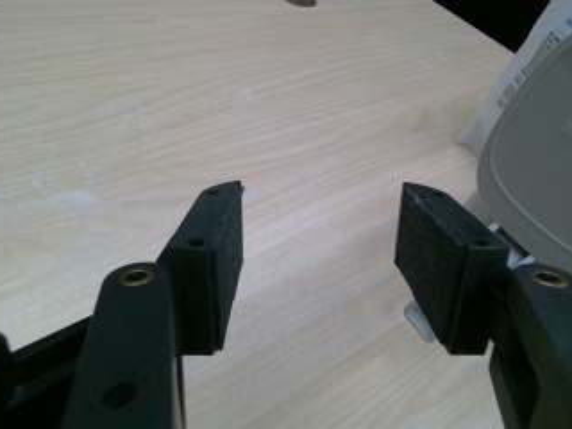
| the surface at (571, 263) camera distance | 145 mm. |
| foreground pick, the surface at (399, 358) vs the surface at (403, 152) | The surface at (399, 358). |
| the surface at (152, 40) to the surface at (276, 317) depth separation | 161 mm. |
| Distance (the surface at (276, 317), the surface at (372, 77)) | 302 mm. |
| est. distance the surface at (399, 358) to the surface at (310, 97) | 249 mm. |
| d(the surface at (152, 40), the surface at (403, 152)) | 264 mm. |
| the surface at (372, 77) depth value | 417 mm. |
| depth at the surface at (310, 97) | 370 mm. |
